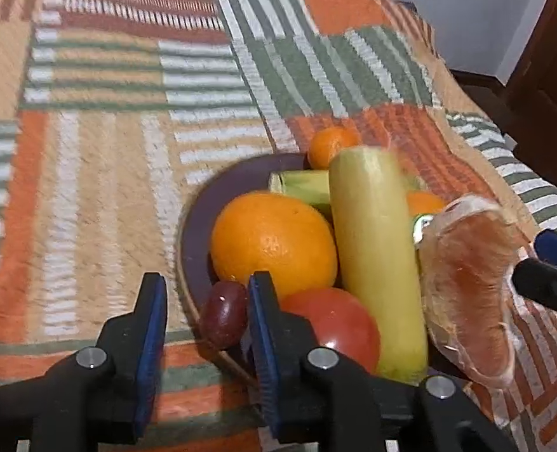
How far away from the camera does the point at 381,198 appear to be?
0.546 ft

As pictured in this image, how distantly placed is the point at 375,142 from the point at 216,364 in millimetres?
237

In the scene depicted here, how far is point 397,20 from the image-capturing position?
45.2 cm

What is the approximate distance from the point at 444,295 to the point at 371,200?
0.184 ft

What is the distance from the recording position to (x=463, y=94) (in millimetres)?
460

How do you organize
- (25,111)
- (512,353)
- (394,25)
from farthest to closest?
(394,25), (25,111), (512,353)

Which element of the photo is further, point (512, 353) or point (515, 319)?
point (515, 319)

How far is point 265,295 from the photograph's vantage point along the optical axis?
0.109m

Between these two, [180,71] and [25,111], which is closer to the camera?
[25,111]

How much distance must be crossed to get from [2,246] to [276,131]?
224mm

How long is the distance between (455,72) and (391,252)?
6.575ft

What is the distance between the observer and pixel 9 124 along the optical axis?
0.226 metres

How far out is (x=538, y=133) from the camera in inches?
66.54

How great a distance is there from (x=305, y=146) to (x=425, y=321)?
177 millimetres

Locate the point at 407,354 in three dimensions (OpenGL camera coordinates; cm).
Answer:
(5.8, -5.6, -15.9)

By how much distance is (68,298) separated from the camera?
0.552 ft

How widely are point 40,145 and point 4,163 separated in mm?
30

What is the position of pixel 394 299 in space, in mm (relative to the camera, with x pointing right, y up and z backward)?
(51, -32, -162)

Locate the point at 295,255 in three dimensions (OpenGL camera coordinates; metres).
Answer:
(0.007, -0.013, -0.165)

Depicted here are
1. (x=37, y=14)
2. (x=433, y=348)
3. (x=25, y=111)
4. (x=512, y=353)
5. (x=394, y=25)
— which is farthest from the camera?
(x=394, y=25)

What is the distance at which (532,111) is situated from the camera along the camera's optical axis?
1710 millimetres

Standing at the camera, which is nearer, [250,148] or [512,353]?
[512,353]

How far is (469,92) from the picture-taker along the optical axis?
1.814m
